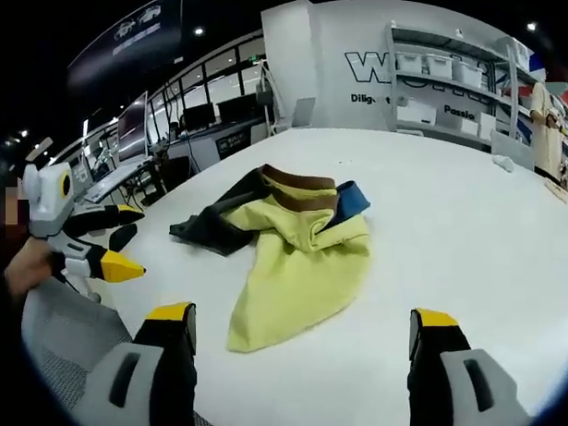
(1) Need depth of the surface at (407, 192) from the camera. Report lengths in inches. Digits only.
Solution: 13.5
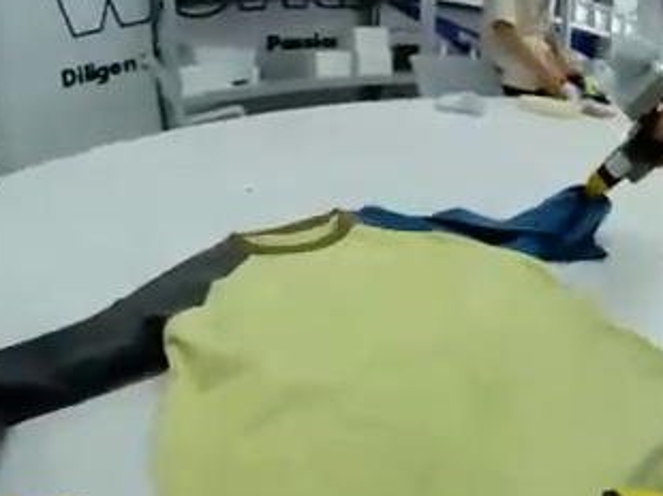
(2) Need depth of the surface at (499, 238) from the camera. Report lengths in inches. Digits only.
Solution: 18.1
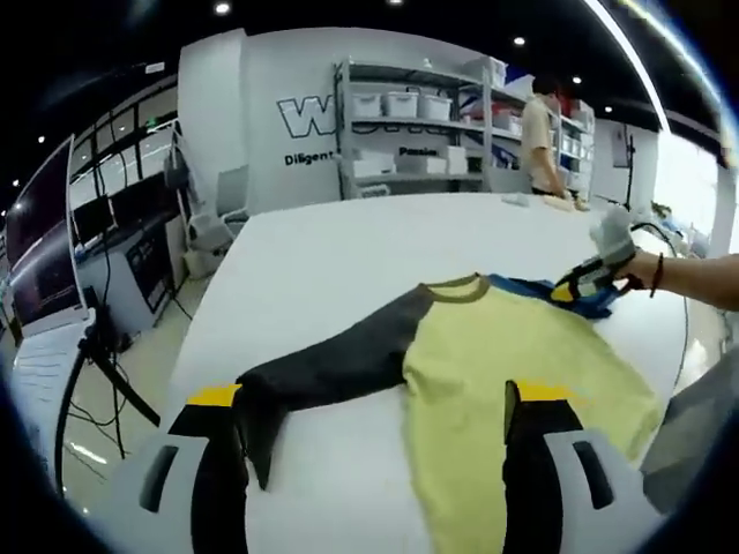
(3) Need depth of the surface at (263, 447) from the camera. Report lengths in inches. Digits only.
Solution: 6.0
